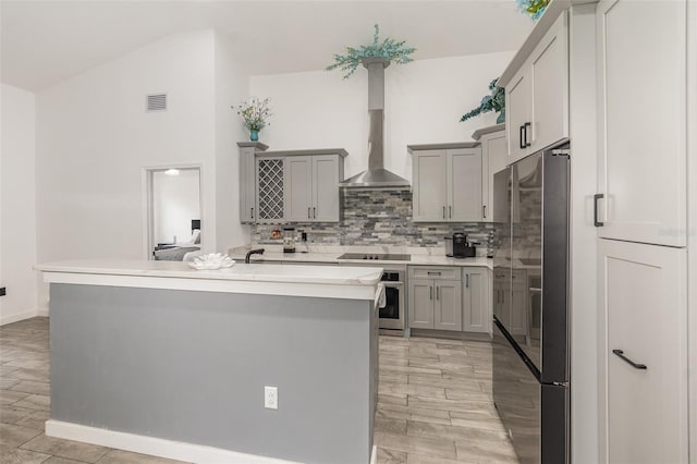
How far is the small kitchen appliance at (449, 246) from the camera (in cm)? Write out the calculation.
Opposite edges: (448, 235), (449, 257)
Actual size ≈ 27.1 cm
Size in the image = √((449 − 448)² + (257 − 235)²) = 22 px
Focal length ≈ 330 px
Depth = focal length × actual size ÷ size in the image = 330 × 27.1 ÷ 22 = 406.5 cm
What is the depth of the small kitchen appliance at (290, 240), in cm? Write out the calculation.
Opposite edges: (289, 227), (289, 253)
Actual size ≈ 35.7 cm
Size in the image = 253 − 227 = 26 px
Depth = focal length × actual size ÷ size in the image = 330 × 35.7 ÷ 26 = 453.1 cm
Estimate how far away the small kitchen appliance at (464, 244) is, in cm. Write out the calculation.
Opposite edges: (463, 233), (463, 258)
Actual size ≈ 31.0 cm
Size in the image = 258 − 233 = 25 px
Depth = focal length × actual size ÷ size in the image = 330 × 31.0 ÷ 25 = 409.2 cm
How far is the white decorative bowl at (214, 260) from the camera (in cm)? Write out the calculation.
Opposite edges: (187, 263), (235, 261)
Actual size ≈ 26.6 cm
Size in the image = √((235 − 187)² + (263 − 261)²) = 48 px
Depth = focal length × actual size ÷ size in the image = 330 × 26.6 ÷ 48 = 182.9 cm
